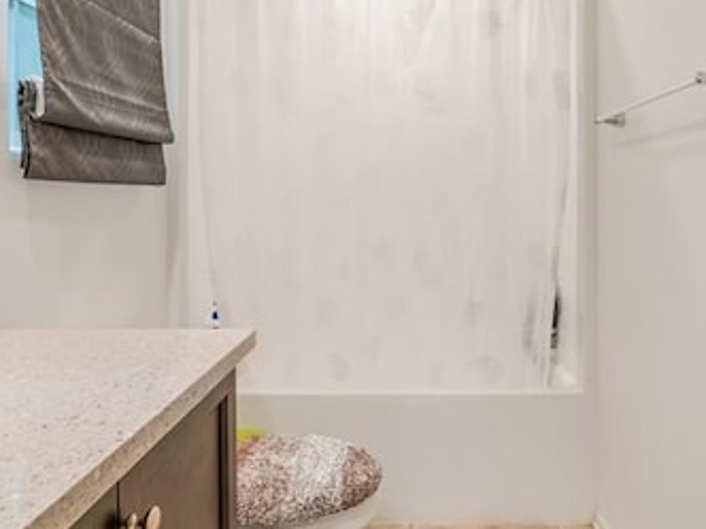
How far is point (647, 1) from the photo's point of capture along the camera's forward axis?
59.7 inches

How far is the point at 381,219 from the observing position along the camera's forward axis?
2077 millimetres

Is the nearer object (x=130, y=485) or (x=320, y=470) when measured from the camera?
(x=130, y=485)

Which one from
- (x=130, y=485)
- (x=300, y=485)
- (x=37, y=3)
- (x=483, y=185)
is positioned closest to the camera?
(x=130, y=485)

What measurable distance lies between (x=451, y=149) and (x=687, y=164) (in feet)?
2.74

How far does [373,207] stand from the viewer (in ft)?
6.81

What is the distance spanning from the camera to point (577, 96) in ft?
6.54

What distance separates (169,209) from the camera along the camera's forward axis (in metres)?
2.14

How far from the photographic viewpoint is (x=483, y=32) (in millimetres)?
1955

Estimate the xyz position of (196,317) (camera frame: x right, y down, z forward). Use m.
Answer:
(-0.54, 0.17, 2.25)

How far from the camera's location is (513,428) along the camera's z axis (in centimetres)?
210

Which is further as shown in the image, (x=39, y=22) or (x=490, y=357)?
(x=490, y=357)

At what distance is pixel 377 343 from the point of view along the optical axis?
214 centimetres

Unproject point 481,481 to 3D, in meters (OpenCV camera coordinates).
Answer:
(0.44, 0.72, 2.13)

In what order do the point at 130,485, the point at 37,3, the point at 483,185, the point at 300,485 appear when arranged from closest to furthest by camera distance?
the point at 130,485 → the point at 37,3 → the point at 300,485 → the point at 483,185

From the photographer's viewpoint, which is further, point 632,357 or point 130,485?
point 632,357

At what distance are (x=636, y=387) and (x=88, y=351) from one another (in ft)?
4.65

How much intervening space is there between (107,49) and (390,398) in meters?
1.37

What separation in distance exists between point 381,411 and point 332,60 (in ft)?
3.94

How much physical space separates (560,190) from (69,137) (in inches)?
57.4

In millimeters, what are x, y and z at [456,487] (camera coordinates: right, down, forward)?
(357, 739, 2143)

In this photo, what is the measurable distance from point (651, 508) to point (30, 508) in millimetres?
1593

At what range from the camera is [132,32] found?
1.65 m
